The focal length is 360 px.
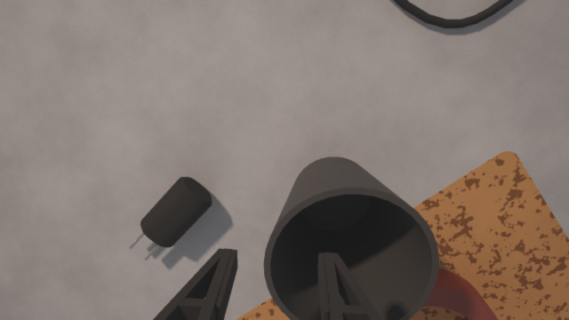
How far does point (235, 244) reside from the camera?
255mm

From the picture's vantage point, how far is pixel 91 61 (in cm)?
22.2

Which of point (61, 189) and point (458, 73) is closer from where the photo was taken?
point (458, 73)

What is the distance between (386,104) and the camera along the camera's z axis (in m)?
0.223

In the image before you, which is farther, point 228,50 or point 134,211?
point 134,211

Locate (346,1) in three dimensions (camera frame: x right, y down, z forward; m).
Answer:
(0.035, -0.091, 0.207)

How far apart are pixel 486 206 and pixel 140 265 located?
0.802ft

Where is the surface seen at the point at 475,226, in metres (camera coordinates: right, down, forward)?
(0.129, 0.045, 0.244)

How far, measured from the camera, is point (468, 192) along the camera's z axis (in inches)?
9.33

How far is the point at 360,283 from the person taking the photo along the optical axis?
7.77 inches

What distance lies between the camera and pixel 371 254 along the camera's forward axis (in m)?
0.210

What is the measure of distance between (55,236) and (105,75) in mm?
125

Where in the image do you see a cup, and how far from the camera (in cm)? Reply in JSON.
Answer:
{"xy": [355, 233], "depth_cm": 23.5}

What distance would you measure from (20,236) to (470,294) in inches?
12.28

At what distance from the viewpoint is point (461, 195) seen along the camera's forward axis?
238mm

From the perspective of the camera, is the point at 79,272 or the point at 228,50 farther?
the point at 79,272

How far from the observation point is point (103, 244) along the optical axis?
258 mm

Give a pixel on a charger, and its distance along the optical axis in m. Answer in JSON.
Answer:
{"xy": [175, 213], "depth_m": 0.225}

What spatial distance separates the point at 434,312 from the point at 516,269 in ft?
0.211
